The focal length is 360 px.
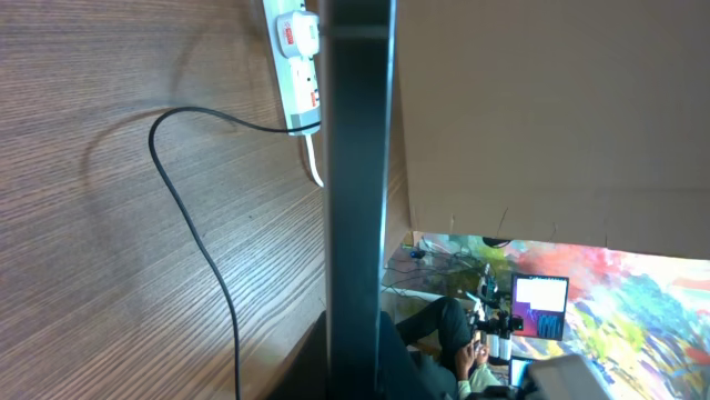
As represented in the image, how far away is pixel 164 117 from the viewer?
0.331 metres

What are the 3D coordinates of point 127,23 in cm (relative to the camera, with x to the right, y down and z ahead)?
(-19.0, -14.7, 29.6)

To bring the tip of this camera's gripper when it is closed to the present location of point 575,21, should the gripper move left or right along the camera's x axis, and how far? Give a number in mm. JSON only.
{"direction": "right", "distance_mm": 391}

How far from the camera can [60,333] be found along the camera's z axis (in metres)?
0.270

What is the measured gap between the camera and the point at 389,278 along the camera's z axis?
259.2cm

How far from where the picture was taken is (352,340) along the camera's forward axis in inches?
2.51

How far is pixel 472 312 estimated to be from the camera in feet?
6.635

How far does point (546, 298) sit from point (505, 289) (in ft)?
0.871

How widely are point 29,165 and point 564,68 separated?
77.8 cm

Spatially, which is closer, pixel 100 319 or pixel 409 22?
pixel 100 319

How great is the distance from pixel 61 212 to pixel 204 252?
0.137 meters

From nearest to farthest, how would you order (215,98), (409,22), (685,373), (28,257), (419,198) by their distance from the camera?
(28,257) → (215,98) → (409,22) → (419,198) → (685,373)

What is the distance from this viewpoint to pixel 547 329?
7.590 feet

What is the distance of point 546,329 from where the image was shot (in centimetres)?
231.3

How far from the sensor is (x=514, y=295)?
227.0 centimetres

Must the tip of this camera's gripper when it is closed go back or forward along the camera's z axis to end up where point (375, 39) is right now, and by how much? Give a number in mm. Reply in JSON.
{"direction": "back", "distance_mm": 48}

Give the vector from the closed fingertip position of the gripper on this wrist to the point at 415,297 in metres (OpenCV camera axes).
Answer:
(0.394, 0.597, 2.271)

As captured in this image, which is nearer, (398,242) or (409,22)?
(409,22)

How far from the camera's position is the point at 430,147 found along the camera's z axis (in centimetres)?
84.6

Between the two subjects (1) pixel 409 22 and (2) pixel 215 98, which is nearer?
(2) pixel 215 98

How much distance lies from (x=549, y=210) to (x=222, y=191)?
0.692 metres

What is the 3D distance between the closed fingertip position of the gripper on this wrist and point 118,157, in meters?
0.291

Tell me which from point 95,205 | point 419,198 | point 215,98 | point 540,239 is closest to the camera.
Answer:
point 95,205

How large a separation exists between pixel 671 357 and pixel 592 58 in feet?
8.323

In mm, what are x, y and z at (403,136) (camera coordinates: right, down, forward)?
(113, -155, 857)

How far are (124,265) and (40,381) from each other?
0.314 feet

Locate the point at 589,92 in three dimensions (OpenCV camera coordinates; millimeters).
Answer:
(436, -202, 664)
